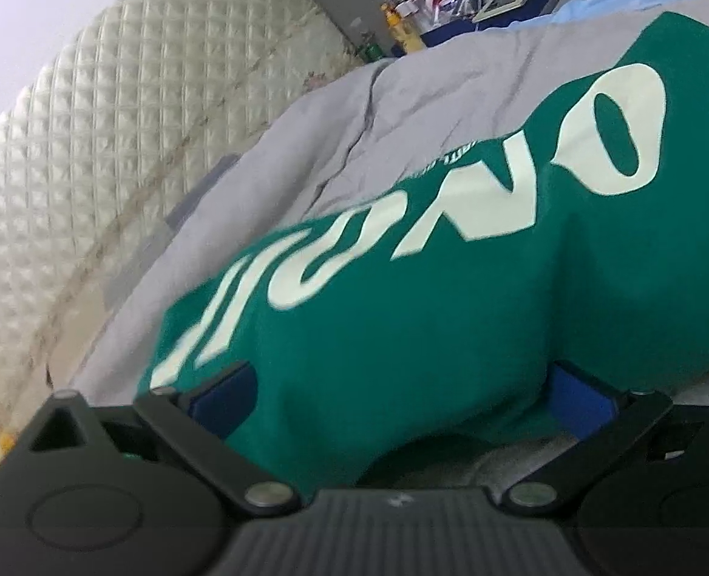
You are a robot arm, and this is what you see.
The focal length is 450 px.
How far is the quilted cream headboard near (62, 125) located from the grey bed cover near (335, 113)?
588 mm
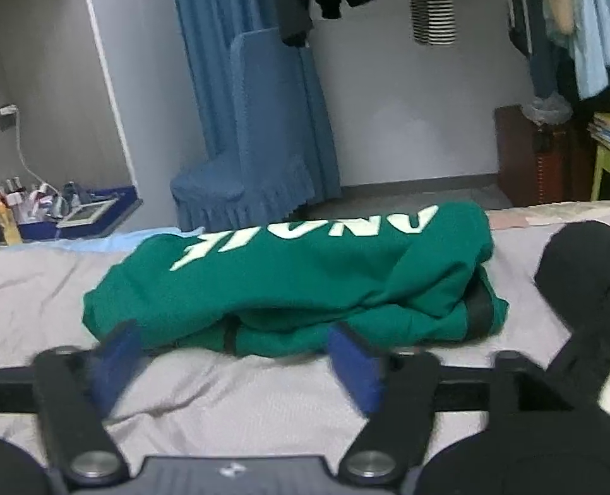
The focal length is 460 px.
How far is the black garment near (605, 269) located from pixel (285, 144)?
1399 mm
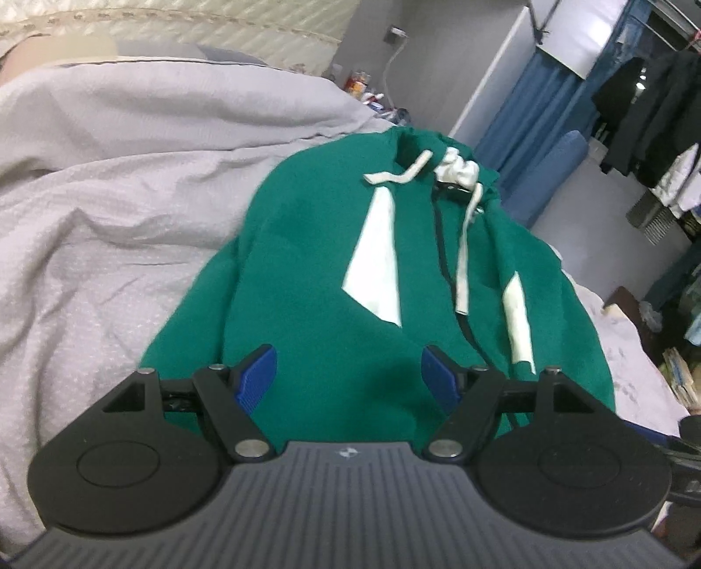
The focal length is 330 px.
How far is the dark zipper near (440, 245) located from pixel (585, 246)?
2124 mm
